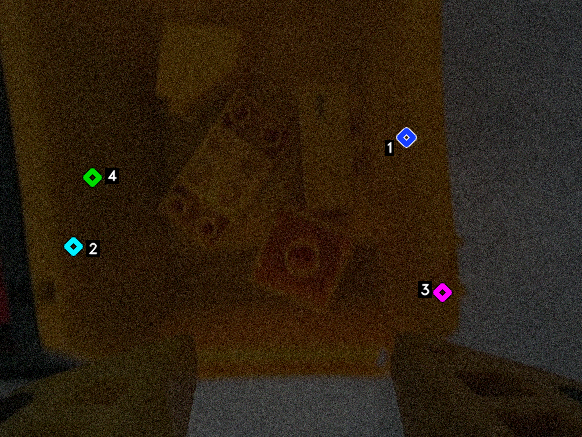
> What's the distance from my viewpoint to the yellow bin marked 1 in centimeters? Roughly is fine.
10 cm.
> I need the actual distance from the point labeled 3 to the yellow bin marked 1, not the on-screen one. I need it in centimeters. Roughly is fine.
4 cm.
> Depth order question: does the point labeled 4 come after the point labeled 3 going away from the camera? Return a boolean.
True
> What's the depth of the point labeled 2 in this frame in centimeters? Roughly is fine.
11 cm.
